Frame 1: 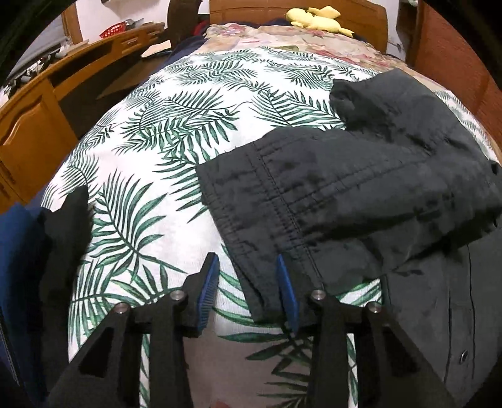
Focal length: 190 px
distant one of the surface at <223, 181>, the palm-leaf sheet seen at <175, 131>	The palm-leaf sheet seen at <175, 131>.
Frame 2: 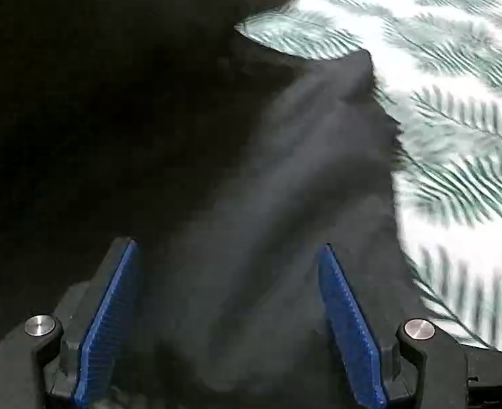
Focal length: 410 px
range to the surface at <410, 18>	47.4cm.
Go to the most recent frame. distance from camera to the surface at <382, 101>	34.4cm.
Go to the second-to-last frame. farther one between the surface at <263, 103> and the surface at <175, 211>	The surface at <263, 103>.
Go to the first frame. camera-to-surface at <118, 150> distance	18.5cm.
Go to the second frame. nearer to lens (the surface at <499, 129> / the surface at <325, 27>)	The surface at <499, 129>.
